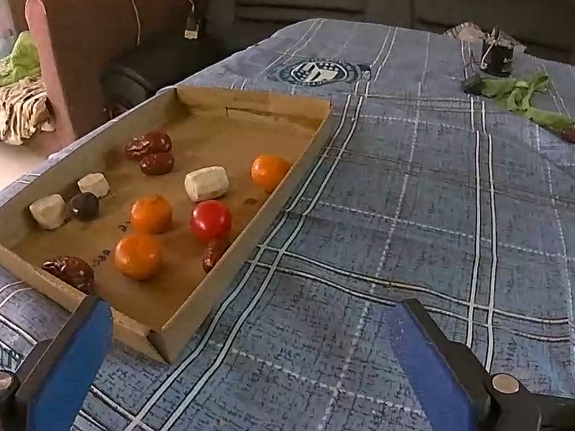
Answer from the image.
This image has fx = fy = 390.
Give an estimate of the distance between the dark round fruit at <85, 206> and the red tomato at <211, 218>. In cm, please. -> 11.8
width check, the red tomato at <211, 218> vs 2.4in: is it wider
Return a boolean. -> False
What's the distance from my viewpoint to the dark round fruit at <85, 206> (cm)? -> 30.7
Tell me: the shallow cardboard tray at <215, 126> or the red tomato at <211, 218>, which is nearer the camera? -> red tomato
